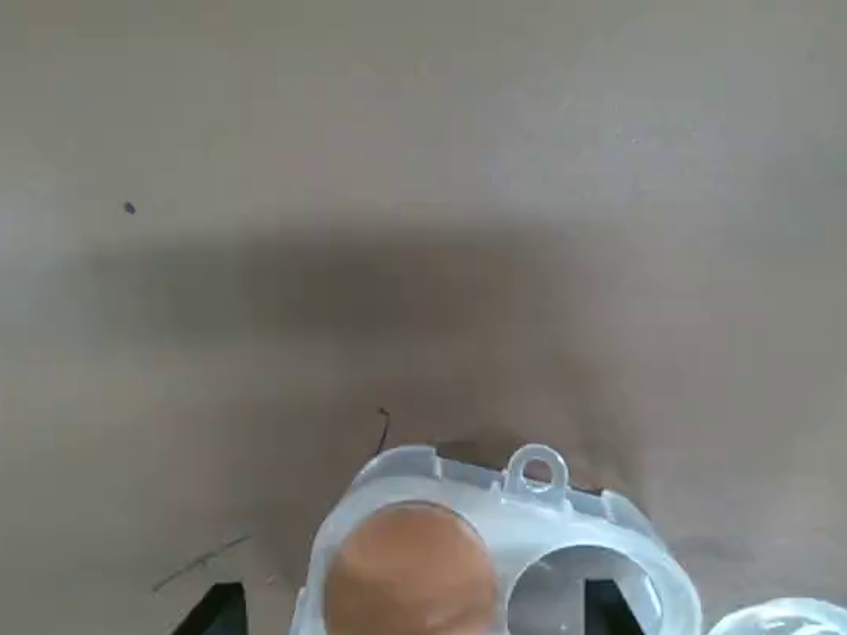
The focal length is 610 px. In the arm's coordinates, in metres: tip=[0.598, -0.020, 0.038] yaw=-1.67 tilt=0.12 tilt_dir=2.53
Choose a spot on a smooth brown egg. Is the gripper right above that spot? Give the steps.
Smooth brown egg: at (408, 595)
Spot straight below the gripper: (420, 587)
Offset right in the image ≈ -0.001 m
Offset up in the image ≈ 0.009 m
Image right, in the arm's axes = (cos(yaw), sin(yaw)) = (cos(-1.67), sin(-1.67)) = (-0.099, -0.995)
Image up, in the arm's axes = (-sin(yaw), cos(yaw)) = (0.995, -0.099)
Move = offset right · image right + offset up · image up = -0.001 · (-0.099, -0.995) + 0.009 · (0.995, -0.099) = (0.009, 0.000) m
Goal = tip + move = (0.598, -0.020) + (0.009, 0.000) = (0.607, -0.020) m
Distance to move = √(0.009² + 0.000²) = 0.009 m
Lined up (within 0.02 m)? 0.009 < 0.02, so yes
